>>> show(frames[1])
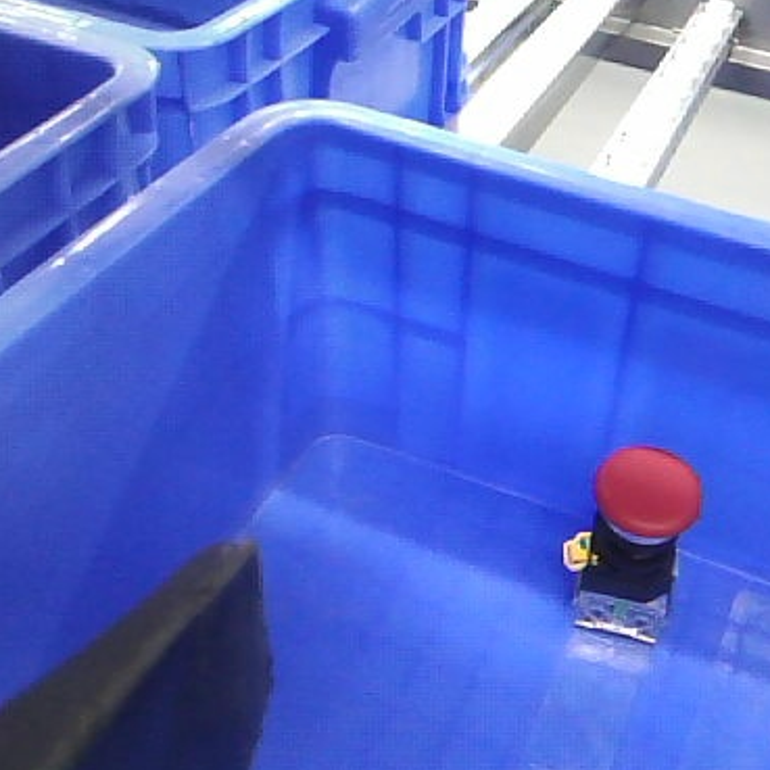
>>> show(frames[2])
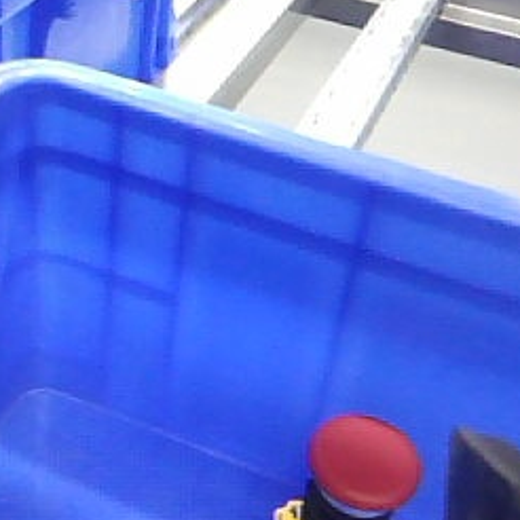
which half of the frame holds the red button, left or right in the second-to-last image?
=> right
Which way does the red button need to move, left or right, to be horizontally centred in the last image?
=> left
